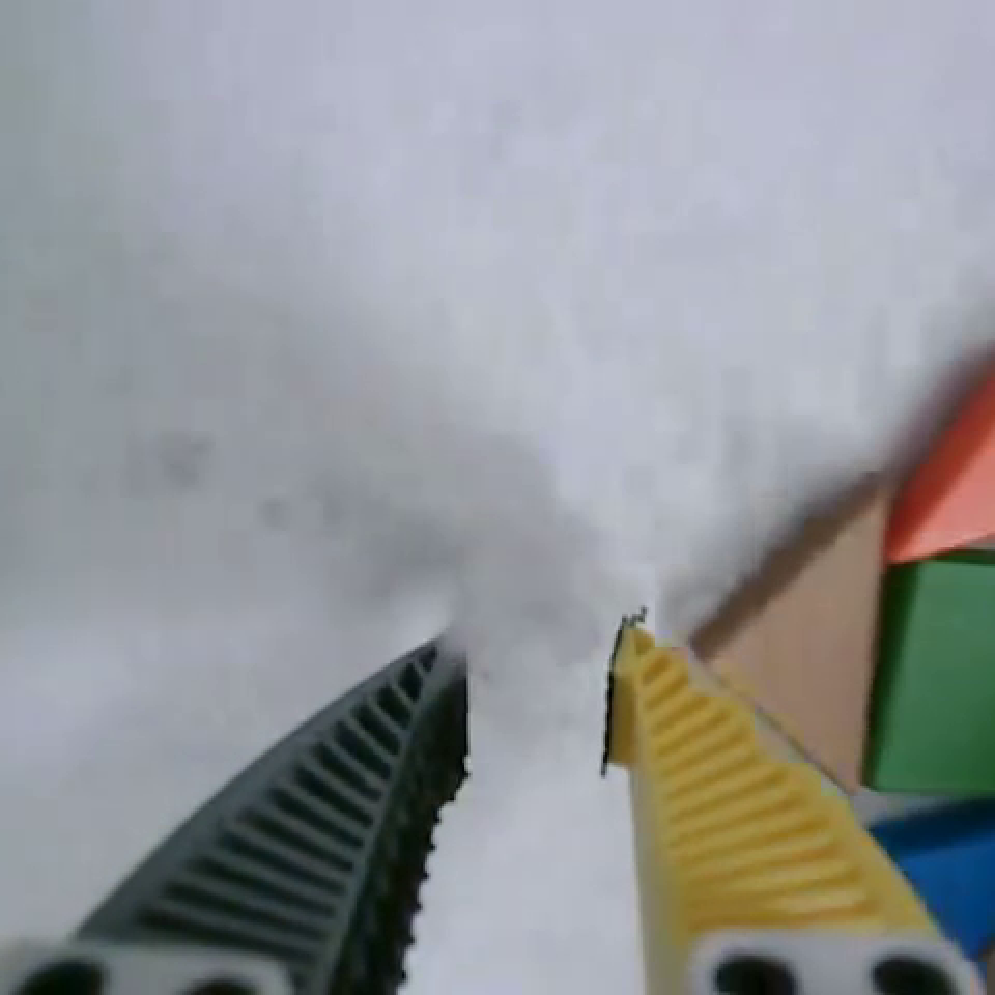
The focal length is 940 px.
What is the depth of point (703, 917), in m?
0.084
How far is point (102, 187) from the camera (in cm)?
11.6
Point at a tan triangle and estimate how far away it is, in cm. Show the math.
Pixel: (813, 643)
Endpoints: (712, 618), (875, 637)
Size in pixels = sqrt((875 - 712)**2 + (637 - 618)**2) = 164 px
Physical size ~ 2.2 cm
Depth = focal length * physical size / size in pixels = 940 * 2.2 / 164 = 12.6 cm
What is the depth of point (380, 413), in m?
0.126
